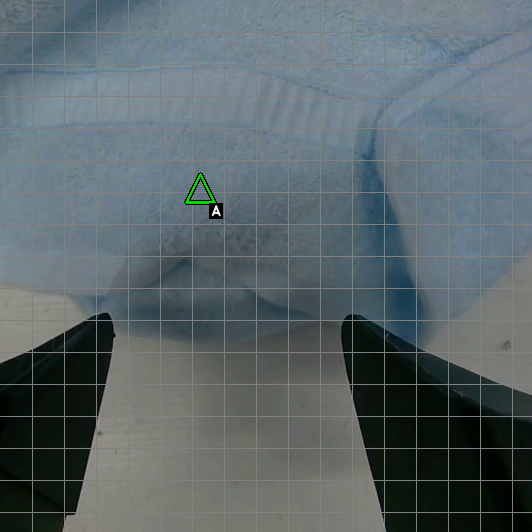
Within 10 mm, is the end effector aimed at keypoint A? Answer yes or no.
no
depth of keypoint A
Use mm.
~156 mm
